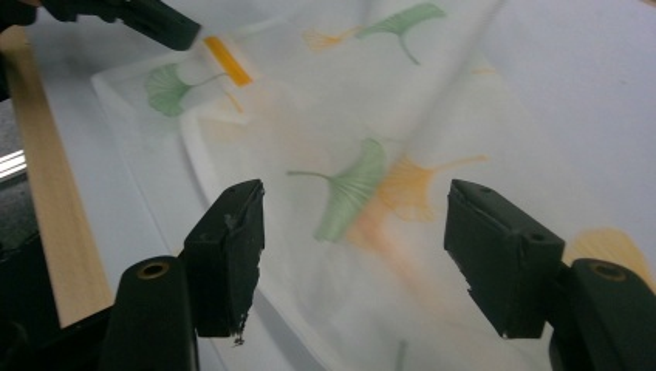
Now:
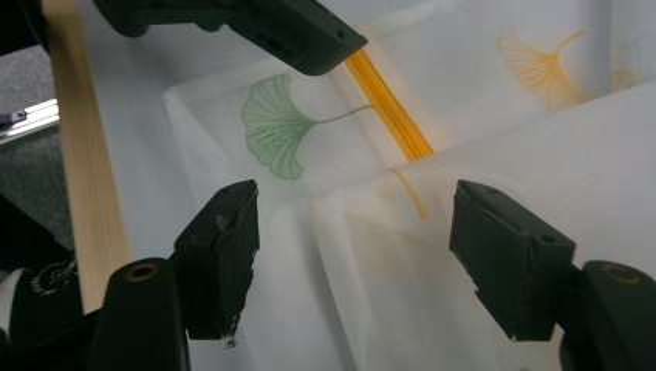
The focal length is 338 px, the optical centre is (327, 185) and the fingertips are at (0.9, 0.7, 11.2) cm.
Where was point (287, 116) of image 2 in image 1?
[174, 85]
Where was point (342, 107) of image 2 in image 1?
[209, 76]
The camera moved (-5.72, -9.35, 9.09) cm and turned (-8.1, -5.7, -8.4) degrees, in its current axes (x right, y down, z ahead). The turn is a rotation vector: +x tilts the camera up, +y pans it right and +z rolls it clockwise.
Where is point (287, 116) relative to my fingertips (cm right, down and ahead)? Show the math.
In image 1: (174, 85)
Lens distortion: small
With the camera's turn undone = (174, 85) rotated by (8.1, 5.7, 8.4) degrees = (225, 16)
Parallax in y = 16 - 116 = -100 px
Pixels from centre = 16 - 185 = -169 px
Depth = (focal length * move down - pixels from centre * move ahead) / parallax = (338 * (-9.35) - (-169) * 9.09) / (-100) = (-3160.3 - (-1536.21)) / (-100) = -1624.09 / (-100) = 16.2 cm
Right of the camera = (x - centre x) * depth / focal length = (287 - 327) * 16.2 / 338 = -1.9 cm
Down from the camera = (y - centre y) * depth / focal length = (116 - 185) * 16.2 / 338 = -3.3 cm
From the fingertips = (right, down, depth) - fingertips = (-1.9, -3.3, 16.2) - (0.9, 0.7, 11.2) = (-2.8, -4.0, 5.0) cm
Is that point where the fingertips would close? no
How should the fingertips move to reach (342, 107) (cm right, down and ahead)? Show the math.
In image 1: (209, 76)
Lens distortion: small
With the camera's turn undone = (209, 76) rotated by (8.1, 5.7, 8.4) degrees = (261, 10)
Parallax in y = 10 - 107 = -97 px
Pixels from centre = 10 - 185 = -175 px
Depth = (focal length * move down - pixels from centre * move ahead) / parallax = (338 * (-9.35) - (-175) * 9.09) / (-97) = (-3160.3 - (-1590.75)) / (-97) = -1569.55 / (-97) = 16.2 cm
Right of the camera = (x - centre x) * depth / focal length = (342 - 327) * 16.2 / 338 = 0.7 cm
Down from the camera = (y - centre y) * depth / focal length = (107 - 185) * 16.2 / 338 = -3.7 cm
From the fingertips = (right, down, depth) - fingertips = (0.7, -3.7, 16.2) - (0.9, 0.7, 11.2) = (-0.2, -4.4, 5.0) cm
Is that point where the fingertips would close? no
